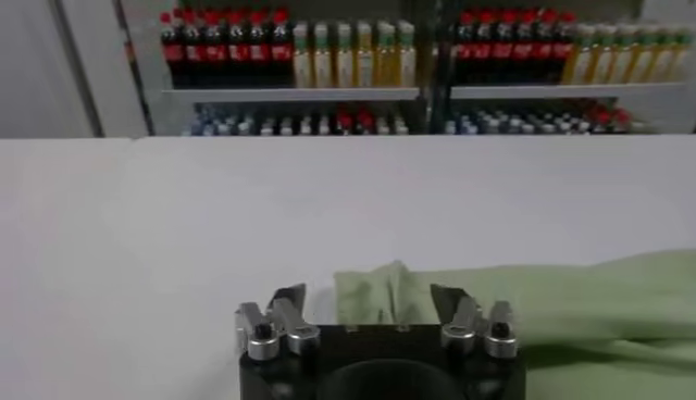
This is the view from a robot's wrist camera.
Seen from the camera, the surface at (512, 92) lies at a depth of 1275 millimetres.
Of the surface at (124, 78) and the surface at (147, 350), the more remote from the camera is the surface at (124, 78).
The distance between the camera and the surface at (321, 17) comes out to 1433 millimetres.
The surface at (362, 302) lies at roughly 281 millimetres from the camera.
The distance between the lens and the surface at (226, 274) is 316 millimetres.
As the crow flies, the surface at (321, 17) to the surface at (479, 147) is 1132 millimetres.
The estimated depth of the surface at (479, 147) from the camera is 570 millimetres.
